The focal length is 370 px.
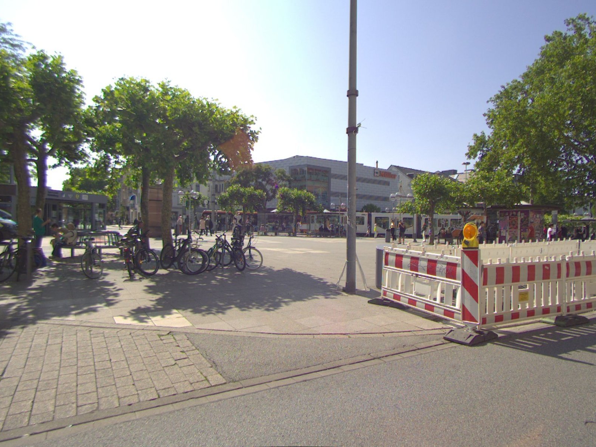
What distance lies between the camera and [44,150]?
13982 mm

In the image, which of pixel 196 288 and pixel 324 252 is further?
pixel 324 252

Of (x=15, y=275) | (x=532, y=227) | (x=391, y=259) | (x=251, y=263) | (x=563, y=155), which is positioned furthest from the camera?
(x=563, y=155)

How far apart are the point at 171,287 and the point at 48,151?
11023mm

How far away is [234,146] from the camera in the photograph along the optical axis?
36.1 feet

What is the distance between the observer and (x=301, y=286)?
27.6ft

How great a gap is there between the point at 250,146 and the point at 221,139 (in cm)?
166

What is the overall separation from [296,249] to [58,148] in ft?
35.8

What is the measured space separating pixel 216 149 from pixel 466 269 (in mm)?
7514

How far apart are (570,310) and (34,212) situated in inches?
575

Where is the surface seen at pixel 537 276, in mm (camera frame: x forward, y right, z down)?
(6079, 3979, 852)

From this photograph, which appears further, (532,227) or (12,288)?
(532,227)

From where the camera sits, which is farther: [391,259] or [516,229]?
[516,229]

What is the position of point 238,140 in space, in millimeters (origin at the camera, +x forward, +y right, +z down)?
(11681, -1886, -2543)

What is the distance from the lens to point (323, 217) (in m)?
44.5

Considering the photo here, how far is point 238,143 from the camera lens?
11193mm

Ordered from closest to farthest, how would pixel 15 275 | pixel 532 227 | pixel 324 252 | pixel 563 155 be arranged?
pixel 15 275, pixel 324 252, pixel 532 227, pixel 563 155

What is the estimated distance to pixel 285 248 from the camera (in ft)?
56.9

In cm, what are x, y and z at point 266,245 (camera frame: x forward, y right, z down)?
(1835, -155, 107)

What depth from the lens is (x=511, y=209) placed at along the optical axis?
83.0 feet

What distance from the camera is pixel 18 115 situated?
10492 millimetres

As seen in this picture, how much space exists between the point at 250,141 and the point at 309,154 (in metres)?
63.8

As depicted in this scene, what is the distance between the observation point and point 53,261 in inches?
440
